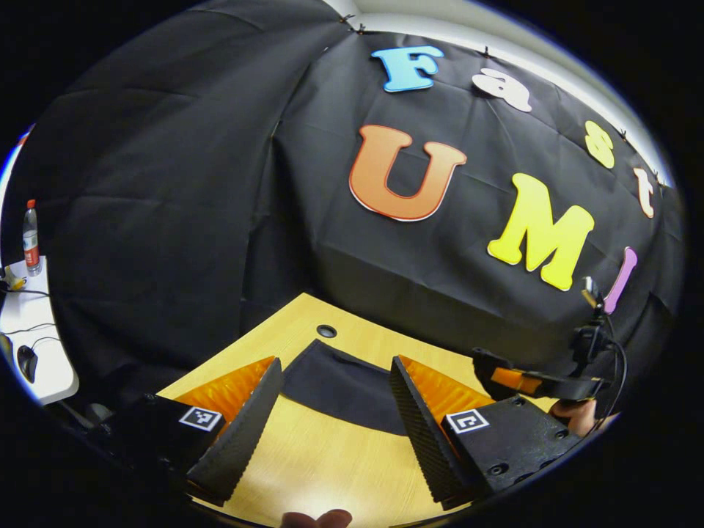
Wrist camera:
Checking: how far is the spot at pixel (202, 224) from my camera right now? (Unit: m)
0.561

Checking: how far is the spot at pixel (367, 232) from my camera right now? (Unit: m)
0.659

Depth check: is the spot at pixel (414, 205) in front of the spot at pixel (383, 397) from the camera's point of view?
nope

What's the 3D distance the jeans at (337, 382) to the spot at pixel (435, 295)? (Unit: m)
0.401

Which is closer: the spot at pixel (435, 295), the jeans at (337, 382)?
jeans at (337, 382)

